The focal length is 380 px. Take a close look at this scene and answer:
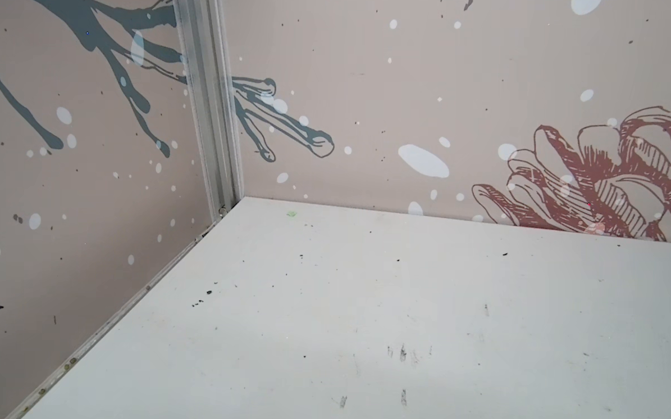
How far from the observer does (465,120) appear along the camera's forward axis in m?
0.47

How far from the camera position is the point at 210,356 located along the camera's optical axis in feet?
0.89

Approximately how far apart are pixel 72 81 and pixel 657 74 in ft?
1.79

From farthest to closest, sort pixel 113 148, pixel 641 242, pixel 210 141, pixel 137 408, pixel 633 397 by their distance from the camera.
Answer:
pixel 210 141
pixel 641 242
pixel 113 148
pixel 633 397
pixel 137 408

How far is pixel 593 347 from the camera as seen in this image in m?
0.29

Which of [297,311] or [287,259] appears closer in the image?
[297,311]

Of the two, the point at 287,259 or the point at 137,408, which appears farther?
the point at 287,259

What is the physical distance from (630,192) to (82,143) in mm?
564

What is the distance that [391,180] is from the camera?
50.9cm

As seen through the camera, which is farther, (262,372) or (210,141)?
(210,141)

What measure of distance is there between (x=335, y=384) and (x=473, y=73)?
0.35 m

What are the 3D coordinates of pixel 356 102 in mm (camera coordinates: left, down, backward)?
(-22, -120, -484)

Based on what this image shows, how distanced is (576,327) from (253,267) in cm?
27.6

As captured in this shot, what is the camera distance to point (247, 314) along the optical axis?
1.023 feet

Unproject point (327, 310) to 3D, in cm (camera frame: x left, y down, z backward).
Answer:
(0.9, 8.1, -32.0)

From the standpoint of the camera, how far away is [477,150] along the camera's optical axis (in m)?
0.47

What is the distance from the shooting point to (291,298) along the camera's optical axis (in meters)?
0.33

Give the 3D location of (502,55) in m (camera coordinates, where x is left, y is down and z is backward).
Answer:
(-0.170, -0.148, -0.437)

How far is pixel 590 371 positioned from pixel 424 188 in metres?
0.27

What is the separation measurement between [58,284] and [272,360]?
0.21 metres

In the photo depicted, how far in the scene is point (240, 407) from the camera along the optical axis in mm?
234

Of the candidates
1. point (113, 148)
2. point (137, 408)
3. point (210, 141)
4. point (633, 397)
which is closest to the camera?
point (137, 408)

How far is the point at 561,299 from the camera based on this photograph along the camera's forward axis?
338 mm
